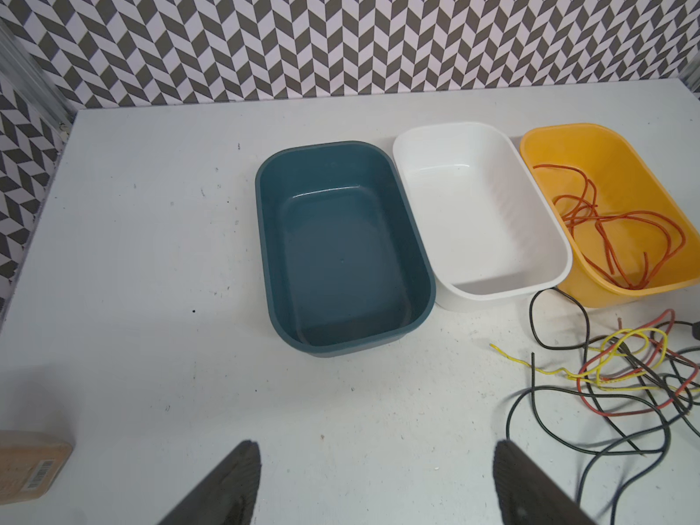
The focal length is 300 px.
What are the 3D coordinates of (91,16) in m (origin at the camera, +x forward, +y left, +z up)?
(0.443, 0.348, 0.309)

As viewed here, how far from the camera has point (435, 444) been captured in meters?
0.280

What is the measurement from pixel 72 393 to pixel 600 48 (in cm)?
94.3

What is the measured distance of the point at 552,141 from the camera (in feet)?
1.478

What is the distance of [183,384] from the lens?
304mm

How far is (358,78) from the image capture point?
1.792 ft

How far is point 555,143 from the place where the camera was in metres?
0.453

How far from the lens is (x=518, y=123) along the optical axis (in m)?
0.548

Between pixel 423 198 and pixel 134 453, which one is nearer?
pixel 134 453

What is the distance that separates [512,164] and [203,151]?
17.59 inches

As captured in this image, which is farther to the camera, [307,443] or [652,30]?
[652,30]

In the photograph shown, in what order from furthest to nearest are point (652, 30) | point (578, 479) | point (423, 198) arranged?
point (652, 30)
point (423, 198)
point (578, 479)

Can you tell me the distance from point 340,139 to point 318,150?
5.11 inches

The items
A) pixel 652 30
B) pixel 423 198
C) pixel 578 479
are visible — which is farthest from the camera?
pixel 652 30

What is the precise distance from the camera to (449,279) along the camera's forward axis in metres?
0.368

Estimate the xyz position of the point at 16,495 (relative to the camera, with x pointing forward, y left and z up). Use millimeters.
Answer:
(233, 260, -169)

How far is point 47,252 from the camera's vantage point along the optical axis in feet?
1.243

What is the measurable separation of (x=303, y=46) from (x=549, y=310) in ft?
1.685

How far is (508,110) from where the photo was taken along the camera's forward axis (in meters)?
0.565

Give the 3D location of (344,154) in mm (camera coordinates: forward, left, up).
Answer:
(397, 5, 130)

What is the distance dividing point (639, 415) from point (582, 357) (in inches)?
2.93

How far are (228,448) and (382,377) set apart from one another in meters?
0.163

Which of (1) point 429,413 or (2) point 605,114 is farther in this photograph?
(2) point 605,114
